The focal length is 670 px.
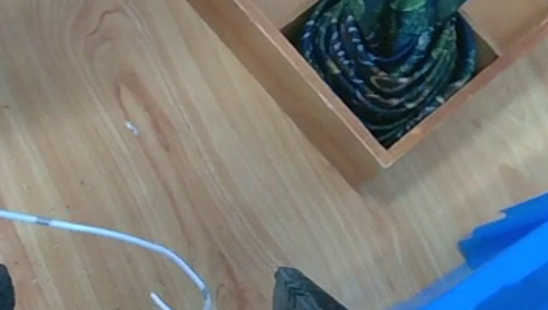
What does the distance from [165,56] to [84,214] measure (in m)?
0.10

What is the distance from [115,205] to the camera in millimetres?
350

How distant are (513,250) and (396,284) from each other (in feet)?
0.37

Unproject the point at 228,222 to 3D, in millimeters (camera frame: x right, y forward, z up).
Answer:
(-25, 360, -37)

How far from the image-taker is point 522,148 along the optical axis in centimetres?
40.7

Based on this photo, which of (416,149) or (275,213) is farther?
(416,149)

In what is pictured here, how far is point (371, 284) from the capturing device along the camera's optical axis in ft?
1.20

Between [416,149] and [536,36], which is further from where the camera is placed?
[416,149]

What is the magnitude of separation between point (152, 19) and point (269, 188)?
11.9 centimetres

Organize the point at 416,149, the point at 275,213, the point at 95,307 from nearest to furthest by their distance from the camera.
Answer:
the point at 95,307 < the point at 275,213 < the point at 416,149

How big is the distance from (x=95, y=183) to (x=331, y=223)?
0.427 feet

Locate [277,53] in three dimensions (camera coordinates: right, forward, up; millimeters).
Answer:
(0, 346, 51)

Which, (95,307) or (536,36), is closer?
(95,307)

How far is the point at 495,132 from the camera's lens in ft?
1.33

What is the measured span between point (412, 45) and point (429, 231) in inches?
4.19

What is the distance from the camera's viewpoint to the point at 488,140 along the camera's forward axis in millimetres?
405

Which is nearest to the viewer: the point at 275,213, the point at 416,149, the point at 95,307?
the point at 95,307

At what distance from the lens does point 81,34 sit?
0.37 m

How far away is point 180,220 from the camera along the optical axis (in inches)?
13.99

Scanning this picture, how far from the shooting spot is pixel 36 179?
0.34 meters

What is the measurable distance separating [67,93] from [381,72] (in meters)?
0.17

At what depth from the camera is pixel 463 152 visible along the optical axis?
399 mm

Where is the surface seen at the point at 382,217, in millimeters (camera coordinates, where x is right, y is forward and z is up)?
(58, 379, -35)
